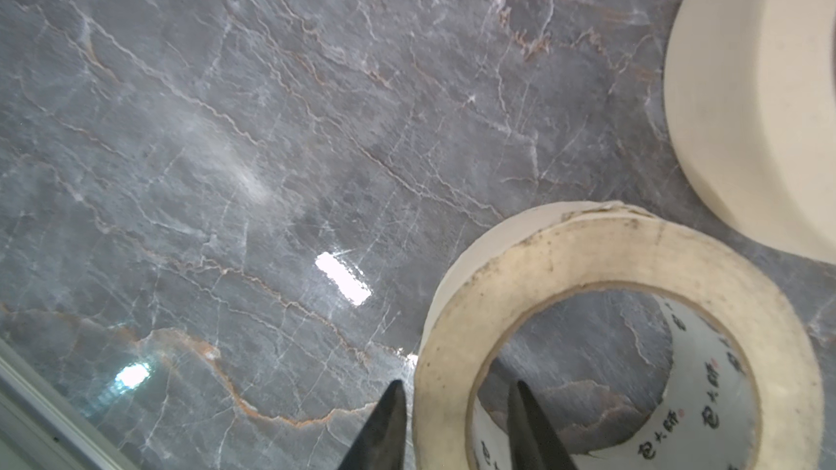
In the wrist camera view, aligning the jaws with the roll at (779, 163) takes a move of 8.3 cm to the right and 6.2 cm up.
From the viewpoint of this photo, the roll at (779, 163) is 8.2 cm away.
